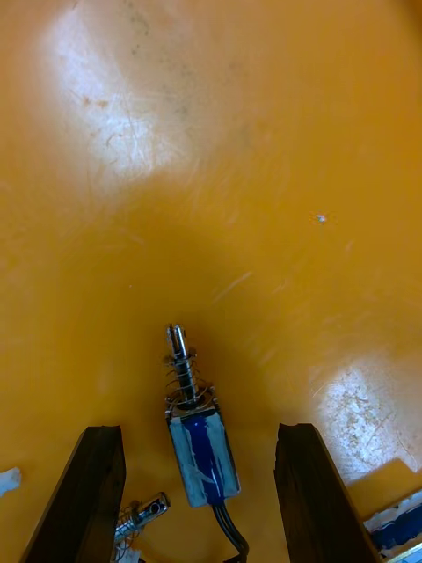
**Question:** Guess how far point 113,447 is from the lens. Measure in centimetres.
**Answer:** 9.2 cm

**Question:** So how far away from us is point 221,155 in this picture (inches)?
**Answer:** 3.8 in

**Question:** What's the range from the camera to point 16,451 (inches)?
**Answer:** 4.1 in

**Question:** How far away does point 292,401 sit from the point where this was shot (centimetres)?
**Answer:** 11.2 cm

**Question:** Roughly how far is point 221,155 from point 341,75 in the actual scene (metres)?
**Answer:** 0.042 m

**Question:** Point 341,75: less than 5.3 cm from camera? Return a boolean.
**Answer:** false

